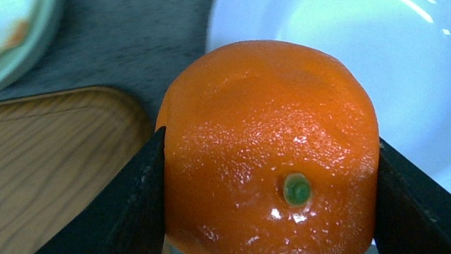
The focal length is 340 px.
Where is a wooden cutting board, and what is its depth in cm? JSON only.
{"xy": [41, 154], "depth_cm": 19.2}
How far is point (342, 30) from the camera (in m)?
0.231
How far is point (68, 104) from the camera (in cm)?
19.8
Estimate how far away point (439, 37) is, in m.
0.236
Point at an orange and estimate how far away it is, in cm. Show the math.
Position in the image: (270, 124)
Endpoints: (166, 159), (378, 157)
Span in the image = √((378 − 166)² + (159 − 157)²) = 212 px
True span ≈ 5.4 cm
Distance from the camera = focal length × true span / span in the image = 340 × 5.4 / 212 = 8.7 cm
